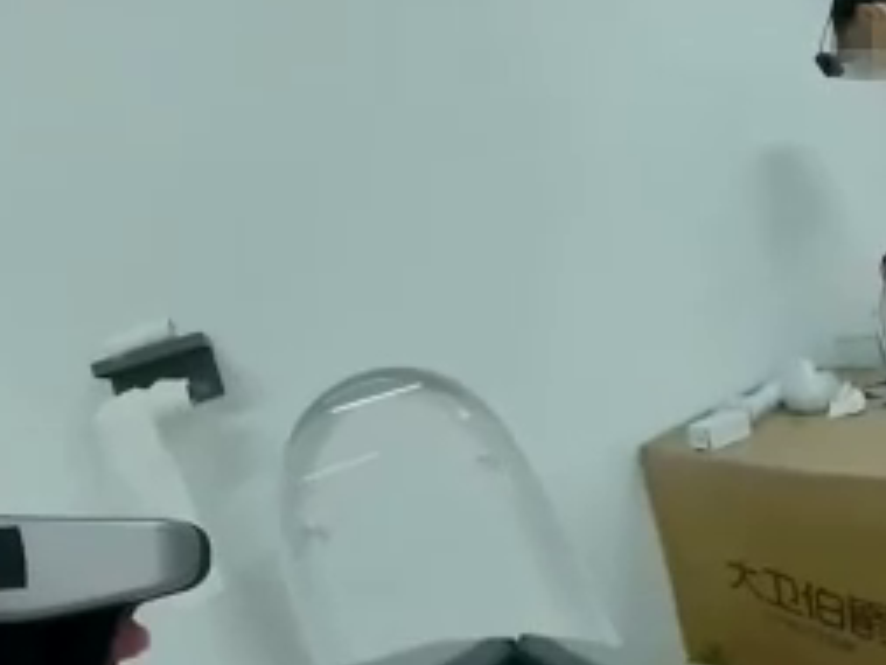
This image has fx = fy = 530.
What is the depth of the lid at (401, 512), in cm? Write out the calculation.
True size ~ 35.9 cm
Opposite edges: (281, 526), (545, 496)
Size in pixels = sqrt((545 - 281)**2 + (526 - 496)**2) = 266 px
Depth = focal length * true size / size in pixels = 530 * 35.9 / 266 = 71.5 cm
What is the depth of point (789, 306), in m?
1.321
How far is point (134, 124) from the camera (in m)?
0.737
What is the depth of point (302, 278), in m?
0.847
